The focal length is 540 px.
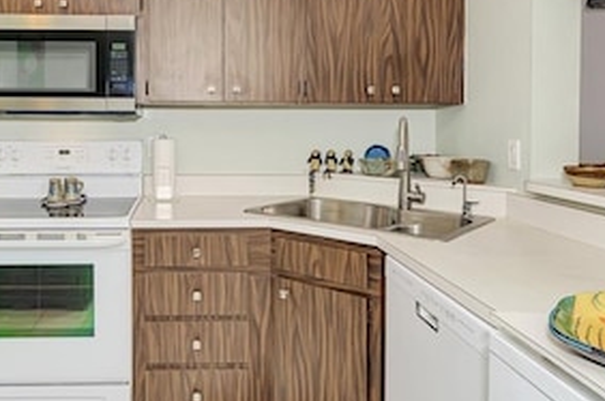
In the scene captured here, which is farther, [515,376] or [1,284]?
[1,284]

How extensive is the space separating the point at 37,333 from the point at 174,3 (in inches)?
63.9

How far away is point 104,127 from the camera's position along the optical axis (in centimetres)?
277

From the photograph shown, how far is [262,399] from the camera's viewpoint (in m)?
2.49

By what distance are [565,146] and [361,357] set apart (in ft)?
3.95

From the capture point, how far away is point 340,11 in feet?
8.83

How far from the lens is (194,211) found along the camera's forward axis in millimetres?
2480

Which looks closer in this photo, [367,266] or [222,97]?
[367,266]

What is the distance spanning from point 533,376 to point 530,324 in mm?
114

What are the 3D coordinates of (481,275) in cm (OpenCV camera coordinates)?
(47, 19, 171)

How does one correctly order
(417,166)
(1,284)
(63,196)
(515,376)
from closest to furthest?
(515,376)
(1,284)
(63,196)
(417,166)

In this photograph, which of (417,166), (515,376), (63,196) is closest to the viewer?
(515,376)

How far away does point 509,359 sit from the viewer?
1.37 metres

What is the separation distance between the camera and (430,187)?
268 cm

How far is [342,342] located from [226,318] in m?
0.49

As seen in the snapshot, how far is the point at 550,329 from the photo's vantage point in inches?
50.4

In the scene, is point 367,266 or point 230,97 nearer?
point 367,266

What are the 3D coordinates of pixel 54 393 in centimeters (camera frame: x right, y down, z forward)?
(-102, 78, 219)

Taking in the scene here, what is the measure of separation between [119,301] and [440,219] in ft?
4.67

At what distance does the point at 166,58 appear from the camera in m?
2.52

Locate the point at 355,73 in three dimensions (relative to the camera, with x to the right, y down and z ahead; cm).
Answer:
(24, -65, 276)

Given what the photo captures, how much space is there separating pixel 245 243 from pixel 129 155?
33.2 inches

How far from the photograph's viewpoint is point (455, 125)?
3.02m
